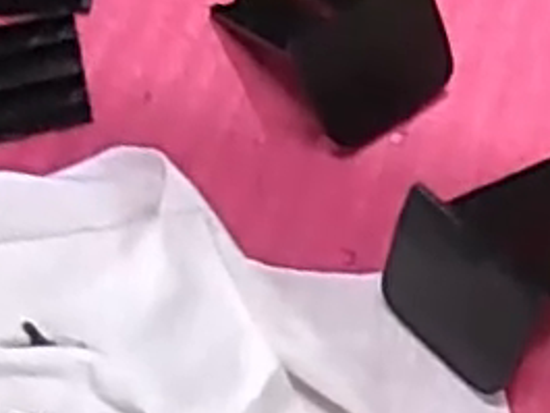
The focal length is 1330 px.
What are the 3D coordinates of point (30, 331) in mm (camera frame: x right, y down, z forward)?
(-54, 27, 302)

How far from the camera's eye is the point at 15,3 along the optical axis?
35.7cm

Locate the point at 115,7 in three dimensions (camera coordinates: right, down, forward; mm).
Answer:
(-42, -53, 358)

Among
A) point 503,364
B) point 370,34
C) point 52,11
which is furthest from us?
point 52,11

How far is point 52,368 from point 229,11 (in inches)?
4.30

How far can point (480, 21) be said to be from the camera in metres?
0.343

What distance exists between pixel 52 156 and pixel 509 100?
0.114 m

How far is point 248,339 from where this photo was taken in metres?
0.285

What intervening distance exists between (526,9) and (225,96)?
82 millimetres

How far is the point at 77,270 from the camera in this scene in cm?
30.5

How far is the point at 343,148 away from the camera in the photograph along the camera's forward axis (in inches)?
12.75

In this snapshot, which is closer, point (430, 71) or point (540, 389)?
point (540, 389)

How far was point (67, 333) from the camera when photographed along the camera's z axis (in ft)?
0.993

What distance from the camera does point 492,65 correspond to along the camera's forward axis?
33.5 cm

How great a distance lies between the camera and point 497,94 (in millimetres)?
331

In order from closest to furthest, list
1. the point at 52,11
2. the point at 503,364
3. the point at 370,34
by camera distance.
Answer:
1. the point at 503,364
2. the point at 370,34
3. the point at 52,11

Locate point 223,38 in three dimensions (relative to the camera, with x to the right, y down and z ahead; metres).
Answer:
(-0.013, -0.044, 0.349)

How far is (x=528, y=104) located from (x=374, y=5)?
0.155 feet

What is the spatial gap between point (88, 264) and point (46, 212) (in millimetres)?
17

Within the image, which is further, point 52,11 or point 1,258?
point 52,11

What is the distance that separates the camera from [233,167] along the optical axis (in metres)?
0.327
